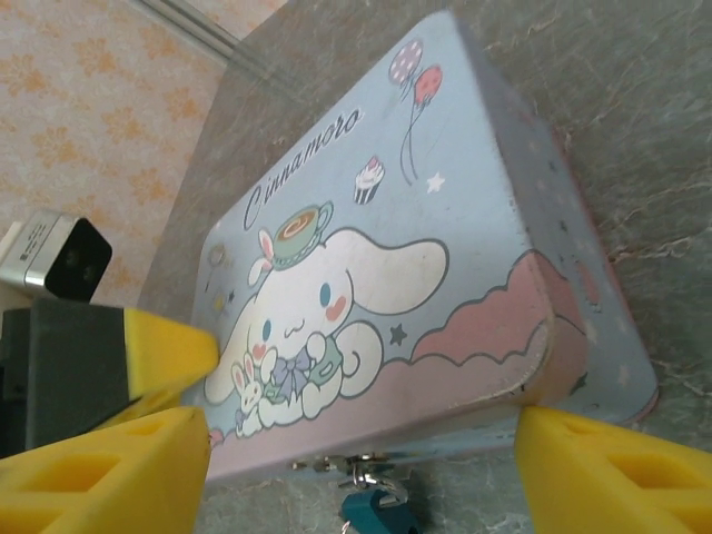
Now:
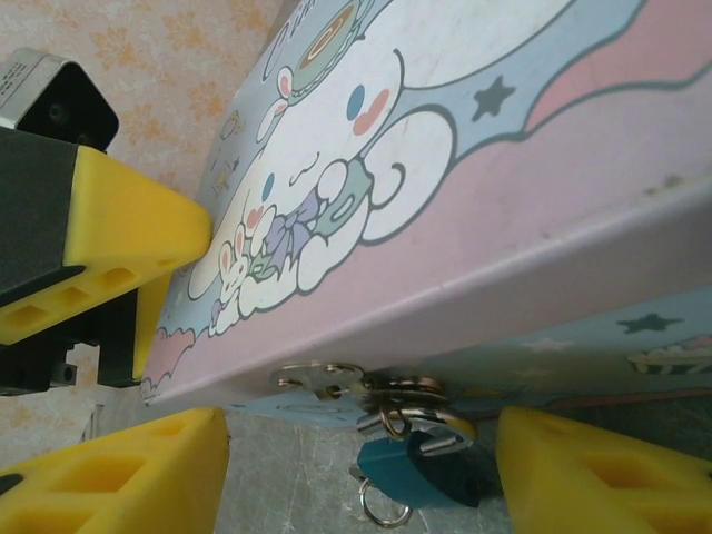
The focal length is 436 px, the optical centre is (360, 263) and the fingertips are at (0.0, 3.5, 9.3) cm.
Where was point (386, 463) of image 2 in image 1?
[359, 510]
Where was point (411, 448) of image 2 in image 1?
[373, 502]
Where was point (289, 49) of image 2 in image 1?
[266, 213]
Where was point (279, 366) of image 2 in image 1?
[295, 460]
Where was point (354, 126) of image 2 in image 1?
[326, 312]
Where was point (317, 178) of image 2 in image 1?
[305, 340]
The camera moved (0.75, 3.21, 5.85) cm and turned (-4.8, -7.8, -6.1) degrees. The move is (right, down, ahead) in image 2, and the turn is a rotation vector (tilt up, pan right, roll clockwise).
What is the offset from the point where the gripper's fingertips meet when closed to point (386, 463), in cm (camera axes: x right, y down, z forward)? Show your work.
In image 1: (359, 510)
Lens distortion: too large to triangulate
Depth by eye ≈ 9.9 cm
Right of the camera = (x − centre x) × depth / focal length = (386 − 360) × 9.9 / 436 = 0.6 cm
Down from the camera = (y − centre y) × depth / focal length = (463 − 263) × 9.9 / 436 = 4.5 cm
From the fingertips = (right, down, depth) − fingertips = (0.6, 4.5, 9.9) − (0.0, 3.5, 9.3) = (0.6, 1.0, 0.6) cm
Between the fingers? maybe
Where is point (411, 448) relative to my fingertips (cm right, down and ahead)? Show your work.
In image 1: (373, 502)
Lens distortion: too large to triangulate
Depth by eye ≈ 9.7 cm
Right of the camera = (x − centre x) × depth / focal length = (411 − 360) × 9.7 / 436 = 1.1 cm
Down from the camera = (y − centre y) × depth / focal length = (448 − 263) × 9.7 / 436 = 4.1 cm
From the fingertips = (right, down, depth) − fingertips = (1.1, 4.1, 9.7) − (0.0, 3.5, 9.3) = (1.1, 0.6, 0.4) cm
Between the fingers? yes
